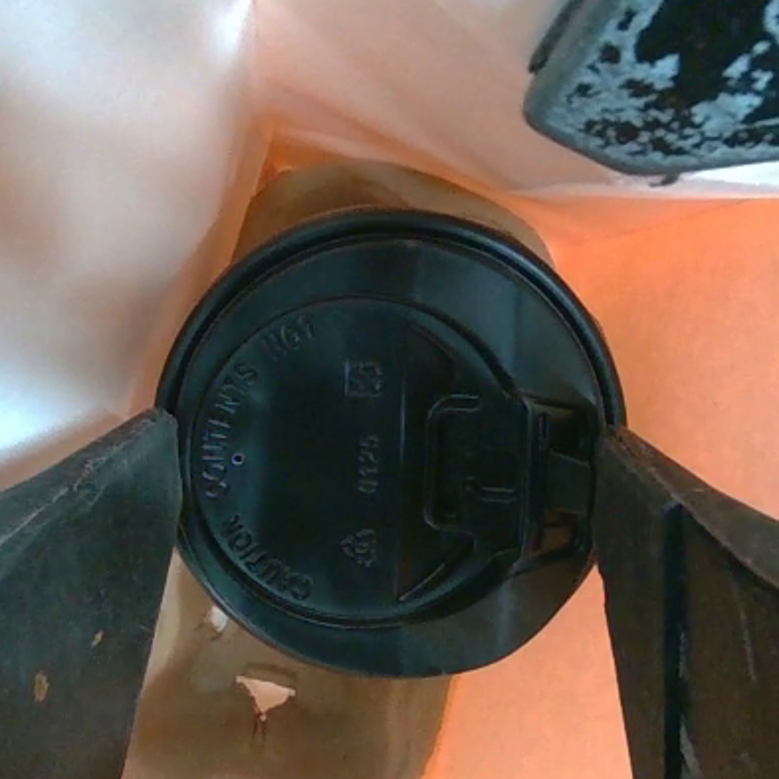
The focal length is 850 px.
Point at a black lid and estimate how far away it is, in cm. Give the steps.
Pixel: (387, 389)
Edge pixels: (333, 667), (432, 215)
Apparent span = sqrt((432 - 333)^2 + (667 - 215)^2) = 463 px
Real span: about 7.9 cm
Depth = focal length * real span / apparent span = 850 * 7.9 / 463 = 14.5 cm
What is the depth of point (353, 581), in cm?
14.7
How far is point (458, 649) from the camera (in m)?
0.148
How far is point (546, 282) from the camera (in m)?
0.146
